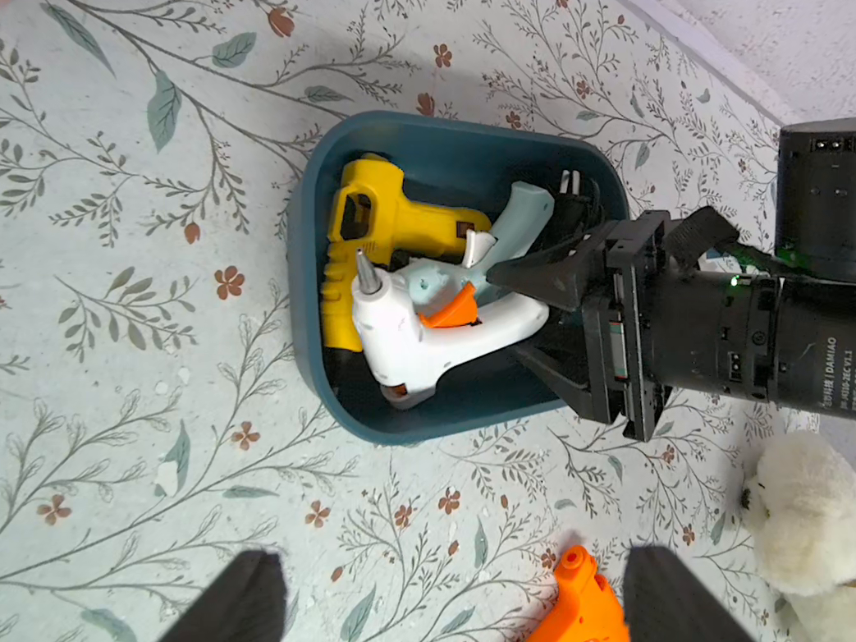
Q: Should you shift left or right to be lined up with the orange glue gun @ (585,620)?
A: I'd say right.
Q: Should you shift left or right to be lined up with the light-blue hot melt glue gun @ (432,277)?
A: I'd say left.
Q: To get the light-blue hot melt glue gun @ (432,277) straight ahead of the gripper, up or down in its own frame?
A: Move the gripper down.
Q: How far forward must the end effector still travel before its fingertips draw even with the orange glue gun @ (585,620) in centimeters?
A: Still 18.8 cm.
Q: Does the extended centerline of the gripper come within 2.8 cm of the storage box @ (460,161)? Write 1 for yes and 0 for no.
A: 1
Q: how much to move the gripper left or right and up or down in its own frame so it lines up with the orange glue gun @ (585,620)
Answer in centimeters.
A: It's 8.7 cm to the right and 31.2 cm down.
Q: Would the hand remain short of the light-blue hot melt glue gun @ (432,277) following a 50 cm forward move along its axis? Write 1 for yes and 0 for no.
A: 0
